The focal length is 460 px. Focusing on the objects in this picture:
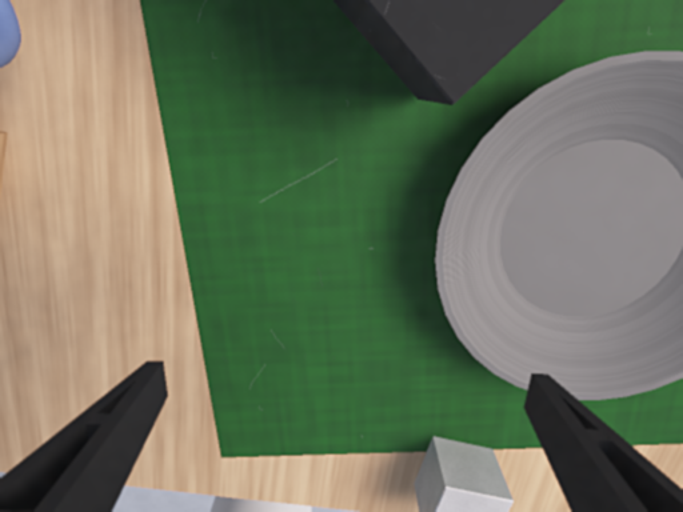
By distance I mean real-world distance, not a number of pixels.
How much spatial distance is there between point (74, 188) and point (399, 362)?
179 millimetres

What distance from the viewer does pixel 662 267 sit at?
0.708 ft

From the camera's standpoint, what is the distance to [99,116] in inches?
7.85

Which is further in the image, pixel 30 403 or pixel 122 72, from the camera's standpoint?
pixel 30 403

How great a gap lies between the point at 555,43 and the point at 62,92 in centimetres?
20.8

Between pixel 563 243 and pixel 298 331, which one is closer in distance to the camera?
pixel 563 243

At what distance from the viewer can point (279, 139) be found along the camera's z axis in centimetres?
20.2

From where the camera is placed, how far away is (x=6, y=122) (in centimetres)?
20.1

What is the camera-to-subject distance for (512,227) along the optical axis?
0.689 feet

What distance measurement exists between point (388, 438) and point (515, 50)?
204 mm

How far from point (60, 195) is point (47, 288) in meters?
0.050

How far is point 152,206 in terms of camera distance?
21.3 centimetres

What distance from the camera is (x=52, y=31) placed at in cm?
18.8

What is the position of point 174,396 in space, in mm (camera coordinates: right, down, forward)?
(-91, 77, 250)

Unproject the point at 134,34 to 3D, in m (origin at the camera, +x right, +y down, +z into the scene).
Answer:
(-0.085, -0.091, 0.188)

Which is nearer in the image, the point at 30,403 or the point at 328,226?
the point at 328,226

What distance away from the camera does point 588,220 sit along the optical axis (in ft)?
0.684
